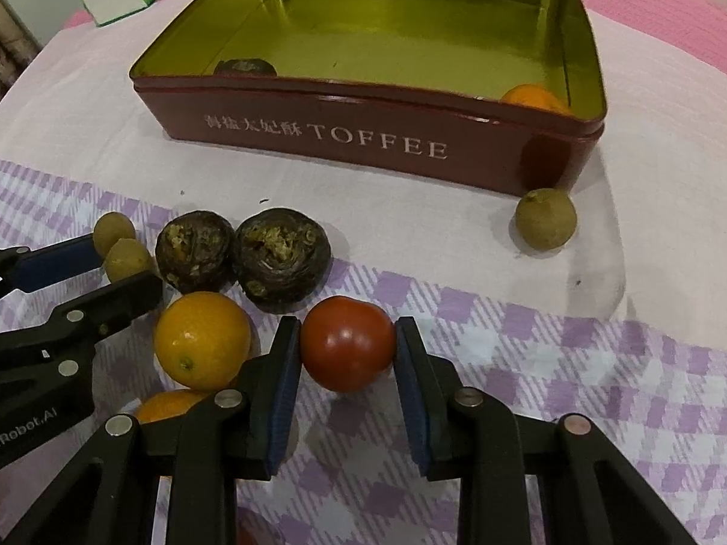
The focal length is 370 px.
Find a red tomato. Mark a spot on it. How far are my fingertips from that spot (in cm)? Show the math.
Where the fingertips would meet: pixel (349, 336), depth ≈ 12.9 cm
Red tomato: pixel (348, 351), depth ≈ 10.5 cm
Ahead = object depth − fingertip depth = 10.5 − 12.9 = -2.4 cm
Right of the fingertips ≈ 0.0 cm
Down from the fingertips ≈ -0.2 cm
Distance = √(ahead² + right² + down²) = √((-2.4)² + 0.0² + (-0.2)²) = 2.4 cm
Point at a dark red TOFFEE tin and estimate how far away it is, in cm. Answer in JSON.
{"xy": [348, 137], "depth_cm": 15.6}
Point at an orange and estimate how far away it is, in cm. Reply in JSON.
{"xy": [531, 96], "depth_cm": 13.1}
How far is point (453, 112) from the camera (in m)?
0.124
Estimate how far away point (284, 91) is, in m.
0.142
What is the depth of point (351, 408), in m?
0.127
